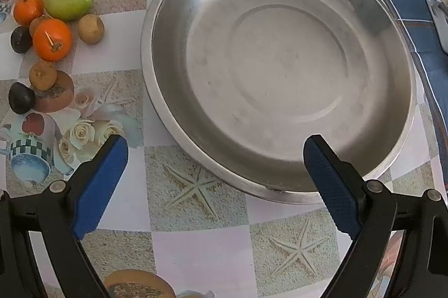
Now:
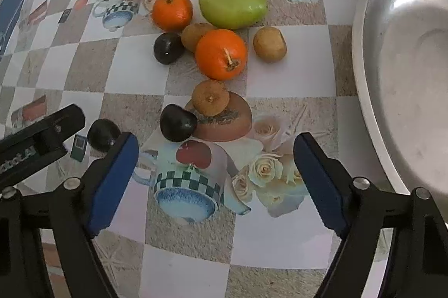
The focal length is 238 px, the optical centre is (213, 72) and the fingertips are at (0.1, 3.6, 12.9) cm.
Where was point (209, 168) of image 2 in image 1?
[42, 134]
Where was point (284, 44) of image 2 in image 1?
[100, 28]
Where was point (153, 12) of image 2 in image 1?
[14, 10]
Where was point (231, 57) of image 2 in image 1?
[53, 39]
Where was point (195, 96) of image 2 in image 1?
[30, 74]
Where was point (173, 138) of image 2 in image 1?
[18, 111]
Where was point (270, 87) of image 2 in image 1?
[89, 65]
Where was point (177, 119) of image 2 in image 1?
[21, 94]
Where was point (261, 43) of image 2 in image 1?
[80, 27]
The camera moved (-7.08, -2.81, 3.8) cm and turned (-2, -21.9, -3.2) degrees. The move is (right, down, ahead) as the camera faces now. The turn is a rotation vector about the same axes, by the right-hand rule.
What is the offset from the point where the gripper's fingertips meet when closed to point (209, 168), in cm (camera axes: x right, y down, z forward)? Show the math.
Match in image 1: (42, 134)
Lens distortion: too large to triangulate
Depth ≈ 15.6 cm
Right of the camera ≈ -0.3 cm
Down from the camera ≈ 6.7 cm
From the fingertips = (right, down, depth) − fingertips = (-0.3, 6.7, 15.6) − (0.1, 3.6, 12.9) = (-0.4, 3.1, 2.7) cm
Between the fingers? no
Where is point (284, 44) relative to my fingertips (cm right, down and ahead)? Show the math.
Match in image 1: (100, 28)
Lens distortion: too large to triangulate
Depth ≈ 16.5 cm
Right of the camera = (x − centre x) × depth ÷ focal length = (284 − 213) × 16.5 ÷ 238 = 4.9 cm
Down from the camera = (y − centre y) × depth ÷ focal length = (44 − 72) × 16.5 ÷ 238 = -1.9 cm
From the fingertips = (right, down, depth) − fingertips = (4.9, -1.9, 16.5) − (0.1, 3.6, 12.9) = (4.8, -5.5, 3.6) cm
Between the fingers? no
